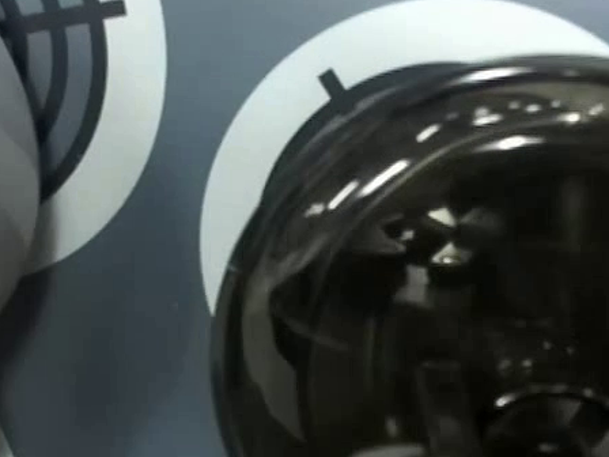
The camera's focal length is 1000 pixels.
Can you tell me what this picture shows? A large, dark, glossy round object sits on a blue-grey surface printed with white circles and black markings, with part of a pale rounded object at the left edge.
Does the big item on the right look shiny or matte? Shiny
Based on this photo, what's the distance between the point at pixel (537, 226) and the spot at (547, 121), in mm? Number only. 16
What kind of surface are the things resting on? A blue-grey surface with printed circles
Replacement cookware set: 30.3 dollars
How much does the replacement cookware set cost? 30.3 dollars
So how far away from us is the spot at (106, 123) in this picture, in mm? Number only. 239
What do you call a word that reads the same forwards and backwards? A palindrome
